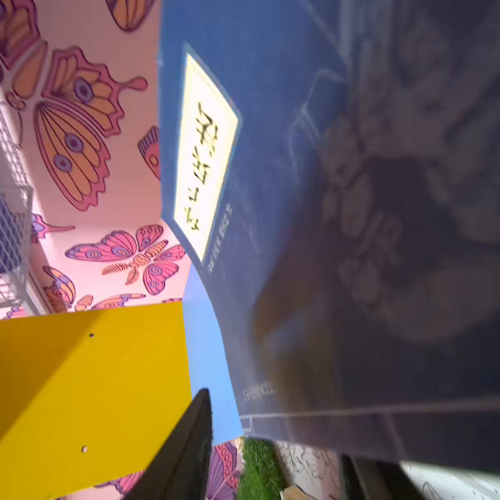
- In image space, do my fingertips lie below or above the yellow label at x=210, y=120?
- below
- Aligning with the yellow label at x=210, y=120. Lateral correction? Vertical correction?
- left: 0.8 inches, then up: 3.1 inches
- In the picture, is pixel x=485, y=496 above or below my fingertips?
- below
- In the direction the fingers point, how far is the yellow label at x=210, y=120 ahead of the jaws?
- 1.9 inches
